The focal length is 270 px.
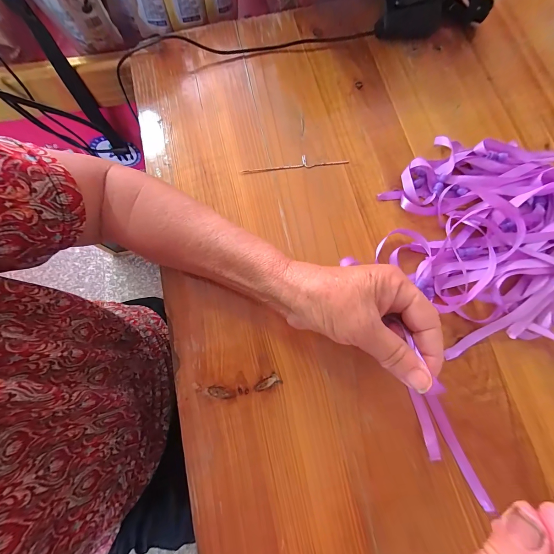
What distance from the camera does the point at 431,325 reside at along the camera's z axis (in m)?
0.178

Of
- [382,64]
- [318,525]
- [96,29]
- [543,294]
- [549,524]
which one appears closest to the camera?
[549,524]

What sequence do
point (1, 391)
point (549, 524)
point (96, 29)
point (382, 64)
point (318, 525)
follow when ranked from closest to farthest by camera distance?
1. point (549, 524)
2. point (1, 391)
3. point (318, 525)
4. point (382, 64)
5. point (96, 29)

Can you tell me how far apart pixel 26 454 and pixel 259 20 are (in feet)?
1.734

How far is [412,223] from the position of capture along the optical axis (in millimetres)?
288

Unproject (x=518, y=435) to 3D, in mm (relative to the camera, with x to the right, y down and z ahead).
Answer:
(214, 140, 235)

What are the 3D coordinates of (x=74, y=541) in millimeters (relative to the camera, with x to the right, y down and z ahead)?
(-181, 237, 238)

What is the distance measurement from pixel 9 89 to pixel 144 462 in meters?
0.560

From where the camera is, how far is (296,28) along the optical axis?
13.82 inches

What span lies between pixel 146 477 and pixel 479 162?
53.7 centimetres

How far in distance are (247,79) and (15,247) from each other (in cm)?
30.7

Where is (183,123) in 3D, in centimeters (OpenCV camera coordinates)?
(-11.4, -18.8, 32.6)

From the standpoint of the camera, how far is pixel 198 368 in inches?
10.27

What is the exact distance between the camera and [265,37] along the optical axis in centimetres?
34.7

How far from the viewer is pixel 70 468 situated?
0.244 meters

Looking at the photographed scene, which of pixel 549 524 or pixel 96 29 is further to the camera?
pixel 96 29

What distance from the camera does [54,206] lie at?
200 mm

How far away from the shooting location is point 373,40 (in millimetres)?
340

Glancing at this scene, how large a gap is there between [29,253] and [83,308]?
9.5 centimetres

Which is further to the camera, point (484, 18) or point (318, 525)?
point (484, 18)

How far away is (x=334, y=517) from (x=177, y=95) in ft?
1.553

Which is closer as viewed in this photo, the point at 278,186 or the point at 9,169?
the point at 9,169

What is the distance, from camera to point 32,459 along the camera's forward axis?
0.702ft
